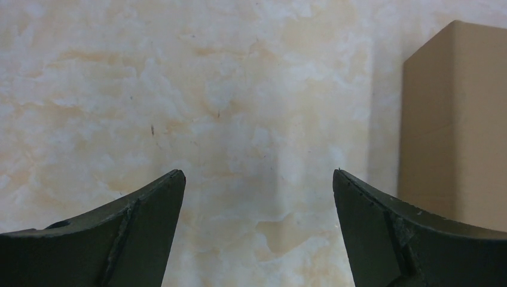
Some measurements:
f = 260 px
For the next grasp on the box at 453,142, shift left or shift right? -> I'm going with right.
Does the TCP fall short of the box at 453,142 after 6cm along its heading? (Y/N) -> N
